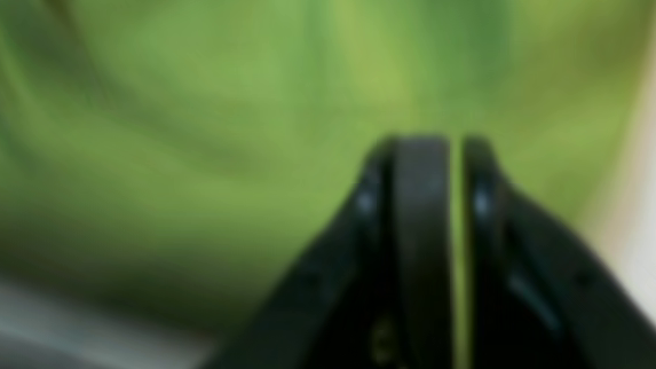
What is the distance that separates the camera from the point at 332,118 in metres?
0.195

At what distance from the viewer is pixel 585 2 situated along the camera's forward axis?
0.209m

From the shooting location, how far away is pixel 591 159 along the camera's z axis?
0.646ft

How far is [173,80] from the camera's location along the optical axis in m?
0.198

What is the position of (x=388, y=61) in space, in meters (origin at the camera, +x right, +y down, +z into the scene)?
(0.021, -0.040, 0.206)

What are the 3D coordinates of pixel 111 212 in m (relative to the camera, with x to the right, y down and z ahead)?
(-0.057, 0.008, 0.184)

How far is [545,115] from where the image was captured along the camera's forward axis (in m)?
0.202

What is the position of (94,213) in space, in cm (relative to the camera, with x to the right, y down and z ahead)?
(-6.1, 0.8, 18.5)

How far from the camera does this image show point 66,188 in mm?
186

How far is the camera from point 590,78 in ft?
0.671

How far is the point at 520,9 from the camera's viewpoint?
8.25 inches

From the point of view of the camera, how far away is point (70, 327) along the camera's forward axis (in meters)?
0.196
